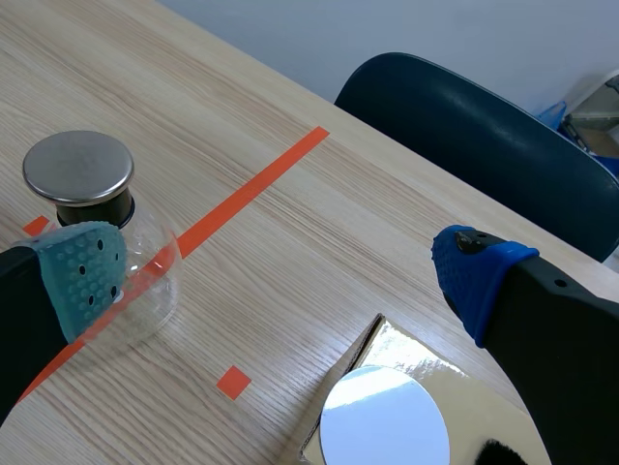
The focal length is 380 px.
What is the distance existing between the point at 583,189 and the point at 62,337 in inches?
22.85

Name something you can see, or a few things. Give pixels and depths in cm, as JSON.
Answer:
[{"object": "round white disc", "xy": [384, 426], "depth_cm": 20.2}]

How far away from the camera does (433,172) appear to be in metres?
0.51

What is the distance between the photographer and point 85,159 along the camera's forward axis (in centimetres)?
19.8

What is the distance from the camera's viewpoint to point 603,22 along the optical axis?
1447 mm

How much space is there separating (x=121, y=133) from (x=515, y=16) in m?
1.39

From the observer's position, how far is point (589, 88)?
1.61 m

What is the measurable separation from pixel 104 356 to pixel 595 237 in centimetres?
57.0

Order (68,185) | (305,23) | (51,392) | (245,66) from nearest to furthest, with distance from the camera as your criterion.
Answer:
(68,185) < (51,392) < (245,66) < (305,23)

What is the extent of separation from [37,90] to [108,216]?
344mm

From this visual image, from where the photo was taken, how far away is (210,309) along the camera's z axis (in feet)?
1.06

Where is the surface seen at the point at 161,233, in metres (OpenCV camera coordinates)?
(-0.108, 0.003, 0.265)

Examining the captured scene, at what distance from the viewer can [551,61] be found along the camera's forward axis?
1477 millimetres

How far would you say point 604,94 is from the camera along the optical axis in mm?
1553

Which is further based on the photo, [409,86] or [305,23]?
[305,23]

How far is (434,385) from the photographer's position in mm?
222

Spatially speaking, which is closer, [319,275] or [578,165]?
[319,275]

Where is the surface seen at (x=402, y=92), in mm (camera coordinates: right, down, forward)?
(128, -201, 552)
